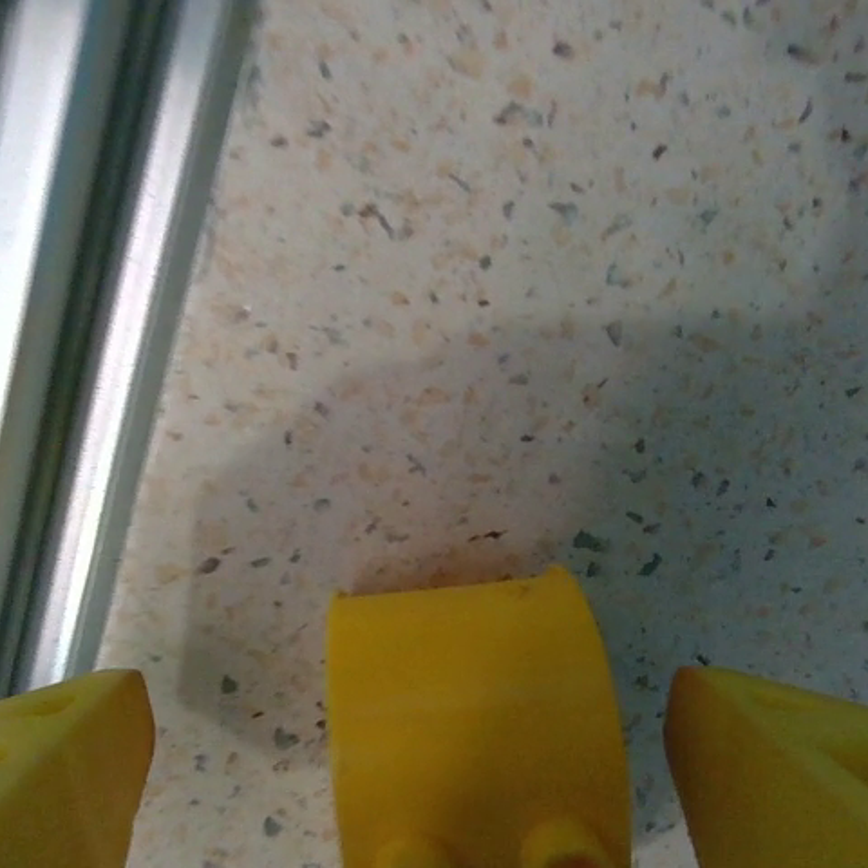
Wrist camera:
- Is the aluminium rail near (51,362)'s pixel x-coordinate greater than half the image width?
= no
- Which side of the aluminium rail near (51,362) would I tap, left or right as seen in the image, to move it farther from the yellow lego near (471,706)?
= right
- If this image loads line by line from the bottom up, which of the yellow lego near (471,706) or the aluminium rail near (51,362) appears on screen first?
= the yellow lego
